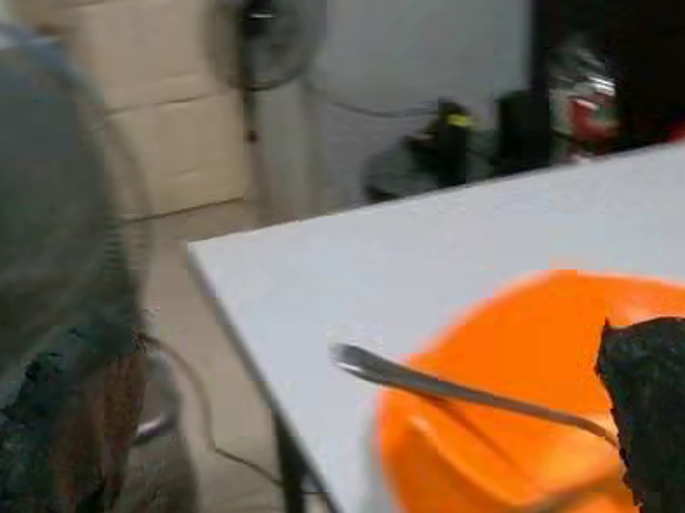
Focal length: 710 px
**Which of pixel column 313, row 425 or pixel column 371, row 499 is the shorter distance from the camera?**
Pixel column 371, row 499.

**Give the pixel coordinates of the spoon.**
column 468, row 393

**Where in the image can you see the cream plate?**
I can't see the cream plate here.

